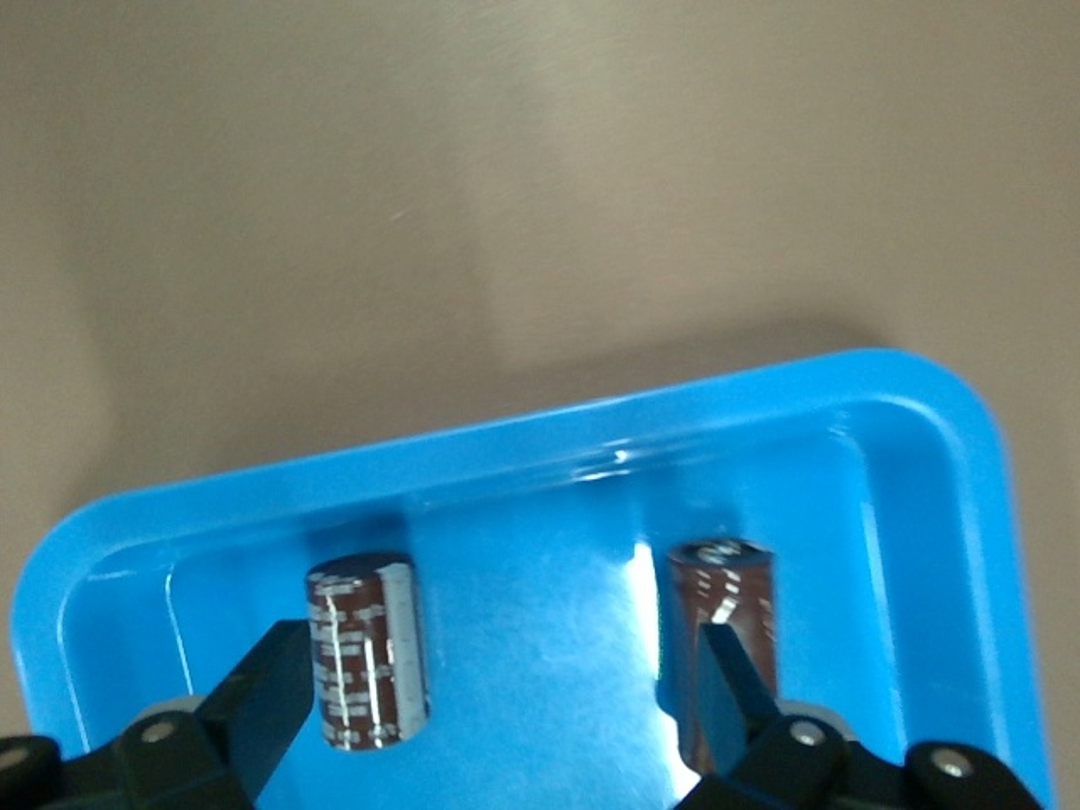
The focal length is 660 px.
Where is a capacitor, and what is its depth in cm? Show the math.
Pixel: (365, 653)
Edges: (356, 554), (377, 749)
Size in pixels = √((377 - 356)² + (749 - 554)²) = 196 px
Real size ≈ 5.1 cm
Depth = focal length × real size / size in pixels = 660 × 5.1 / 196 = 17.2 cm
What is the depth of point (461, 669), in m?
0.200
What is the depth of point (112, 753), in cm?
10.1
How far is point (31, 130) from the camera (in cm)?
18.6
